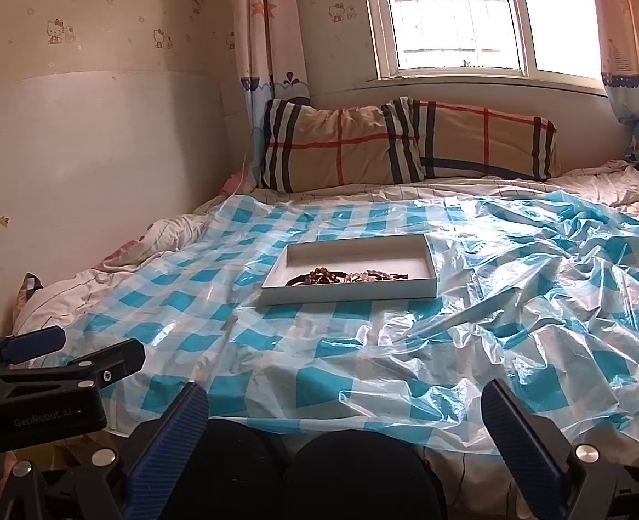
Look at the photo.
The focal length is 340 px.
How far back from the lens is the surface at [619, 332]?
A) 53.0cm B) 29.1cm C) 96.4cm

B

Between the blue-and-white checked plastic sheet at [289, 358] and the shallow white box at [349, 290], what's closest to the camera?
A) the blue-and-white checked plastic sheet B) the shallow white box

A

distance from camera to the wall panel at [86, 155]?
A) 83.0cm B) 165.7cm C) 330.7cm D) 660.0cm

A

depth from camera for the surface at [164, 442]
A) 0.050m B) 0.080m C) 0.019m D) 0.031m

B

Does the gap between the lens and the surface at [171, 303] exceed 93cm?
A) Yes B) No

B

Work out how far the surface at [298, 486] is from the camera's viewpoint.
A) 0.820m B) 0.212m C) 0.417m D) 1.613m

B

